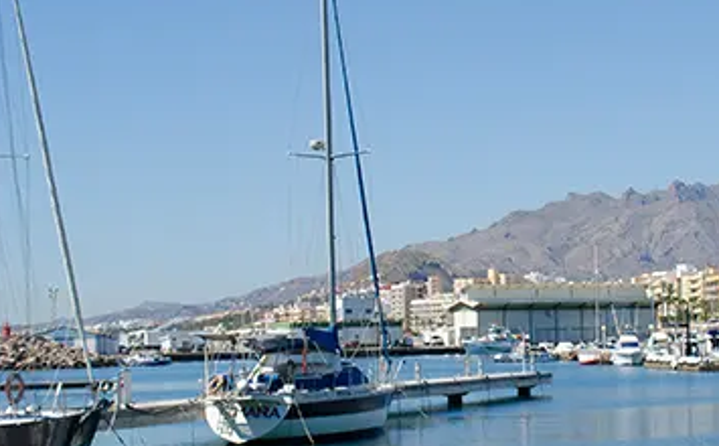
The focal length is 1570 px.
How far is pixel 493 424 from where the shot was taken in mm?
68881

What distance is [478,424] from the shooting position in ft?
226

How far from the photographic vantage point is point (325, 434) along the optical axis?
2261 inches

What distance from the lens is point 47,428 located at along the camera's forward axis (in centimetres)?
4073

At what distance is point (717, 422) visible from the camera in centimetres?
6685

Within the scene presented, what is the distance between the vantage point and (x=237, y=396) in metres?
54.4

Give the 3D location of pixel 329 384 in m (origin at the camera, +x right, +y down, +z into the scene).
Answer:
(-1.09, 5.89, 57.72)

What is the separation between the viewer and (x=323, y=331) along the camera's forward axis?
58.5 m

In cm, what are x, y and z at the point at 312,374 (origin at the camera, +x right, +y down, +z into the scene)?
(-166, 548, 5738)

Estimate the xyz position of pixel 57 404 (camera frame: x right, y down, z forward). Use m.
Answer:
(-8.84, 5.37, 47.49)

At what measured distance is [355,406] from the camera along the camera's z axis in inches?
2310

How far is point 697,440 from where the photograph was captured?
186ft
